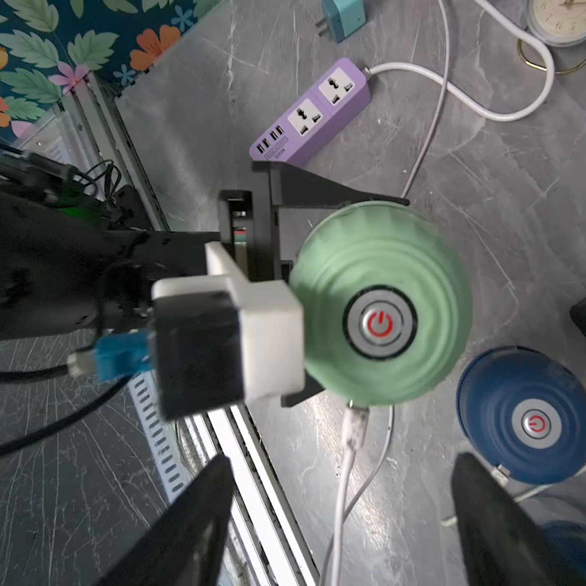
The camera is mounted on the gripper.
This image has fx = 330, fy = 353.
TCP to the white bracket, side/vertical/depth components, in inches? Number only. Use signs: + is right and down and forward.
-0.8, -1.2, 1.0
TCP to the blue plug, side/vertical/depth components, in inches? Number only. Count right and down and forward as positive.
-2.7, -0.9, 0.8
